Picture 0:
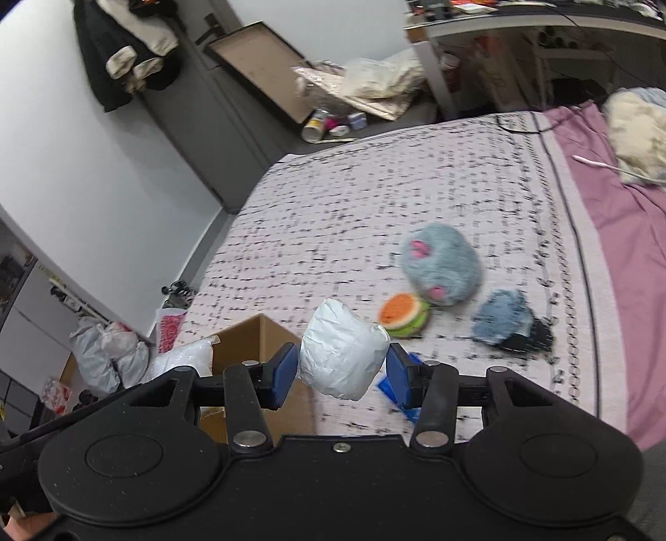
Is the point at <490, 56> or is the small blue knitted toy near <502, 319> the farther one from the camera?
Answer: I think the point at <490, 56>.
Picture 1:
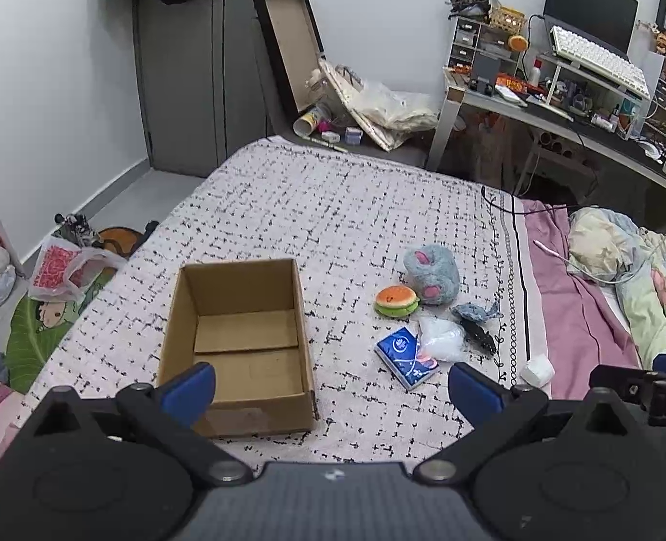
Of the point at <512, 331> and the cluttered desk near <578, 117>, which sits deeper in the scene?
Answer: I'd go with the cluttered desk near <578, 117>.
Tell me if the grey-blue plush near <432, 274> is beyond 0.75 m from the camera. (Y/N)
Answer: N
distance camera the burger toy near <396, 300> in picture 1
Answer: Close to 0.484 m.
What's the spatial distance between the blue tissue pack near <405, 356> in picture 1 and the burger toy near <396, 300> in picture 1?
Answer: I'd say 0.085 m.
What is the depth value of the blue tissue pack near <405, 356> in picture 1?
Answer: Depth: 0.427 m.
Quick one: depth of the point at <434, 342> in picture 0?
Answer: About 0.321 m from the camera.
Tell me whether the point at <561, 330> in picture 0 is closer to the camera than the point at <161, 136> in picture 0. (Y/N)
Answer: Y
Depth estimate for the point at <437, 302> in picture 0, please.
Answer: It's about 0.315 m away.
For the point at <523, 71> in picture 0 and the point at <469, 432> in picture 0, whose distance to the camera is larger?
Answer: The point at <523, 71> in picture 0 is the farther one.
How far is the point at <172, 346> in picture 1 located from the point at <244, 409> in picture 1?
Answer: Just about 0.118 m.
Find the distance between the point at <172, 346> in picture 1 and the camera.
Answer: Estimated at 0.368 m.
